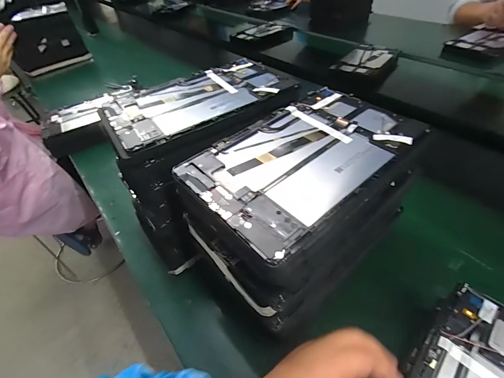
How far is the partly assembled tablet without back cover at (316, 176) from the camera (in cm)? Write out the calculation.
Opposite edges: (246, 245), (421, 122)
True size ≈ 22.1 cm
Apparent size = √((421 - 246)² + (245 - 122)²) = 214 px
Focal length ≈ 280 px
Distance = focal length · true size / apparent size = 280 · 22.1 / 214 = 28.9 cm
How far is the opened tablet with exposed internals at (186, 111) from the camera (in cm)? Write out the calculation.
Opposite edges: (108, 134), (290, 79)
True size ≈ 26.0 cm
Apparent size = √((290 - 108)² + (134 - 79)²) = 190 px
Distance = focal length · true size / apparent size = 280 · 26.0 / 190 = 38.3 cm
